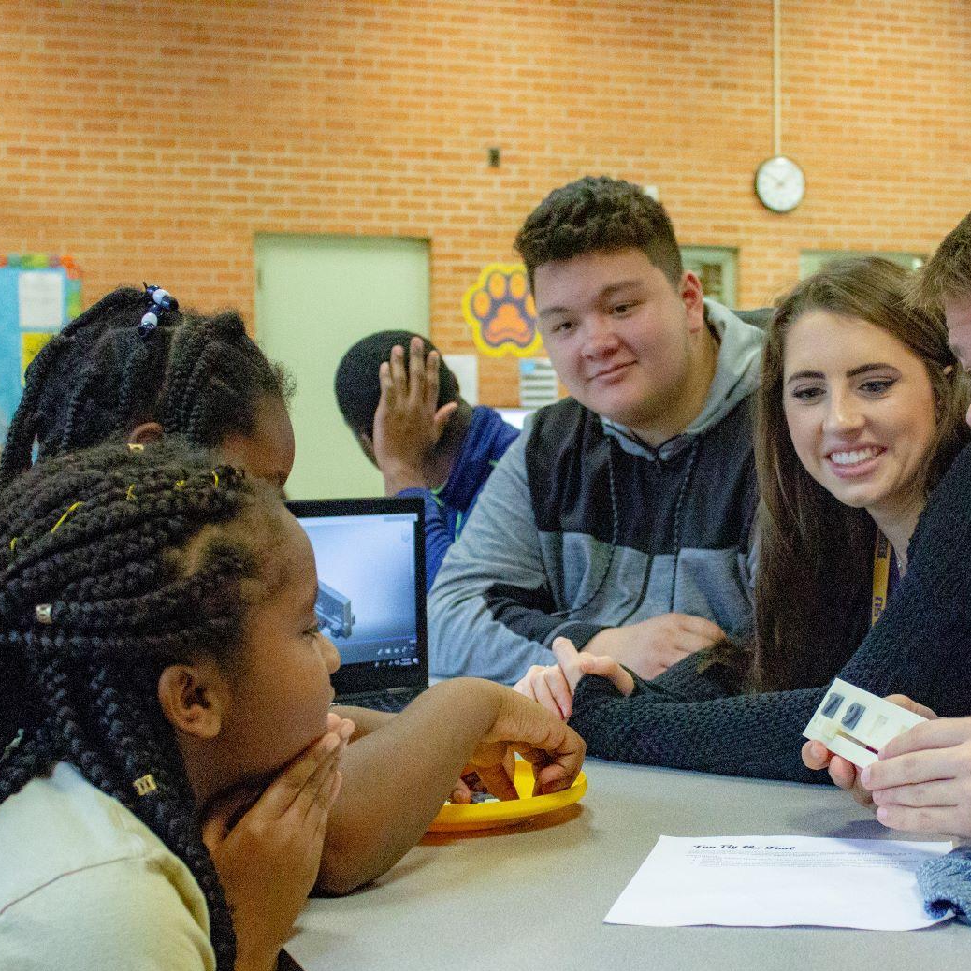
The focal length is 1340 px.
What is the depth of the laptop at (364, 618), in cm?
215.8
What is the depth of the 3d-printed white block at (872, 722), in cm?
138.0
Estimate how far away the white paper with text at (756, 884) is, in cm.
121.9
